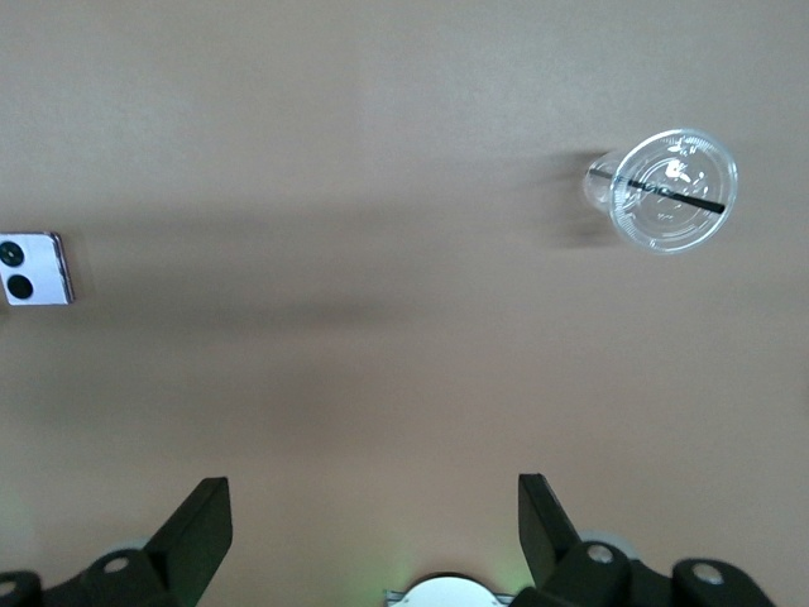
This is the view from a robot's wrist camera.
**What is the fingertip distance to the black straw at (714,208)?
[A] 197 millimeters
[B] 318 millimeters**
B

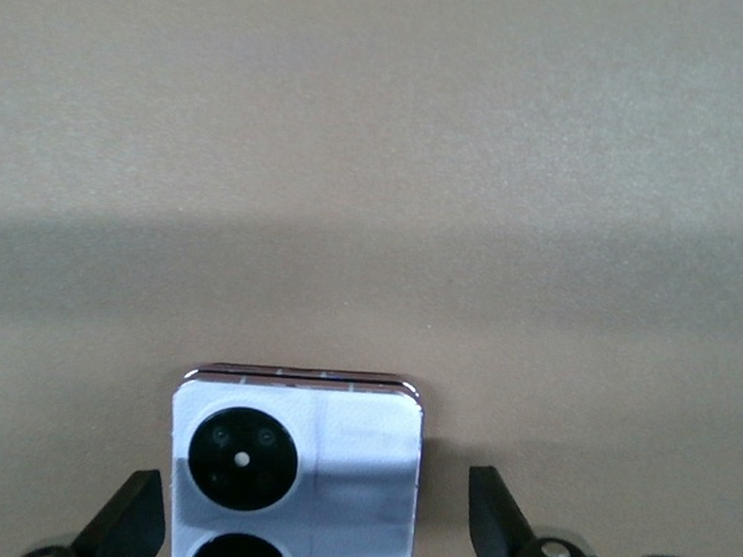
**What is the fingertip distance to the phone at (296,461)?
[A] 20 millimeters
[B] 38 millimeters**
A

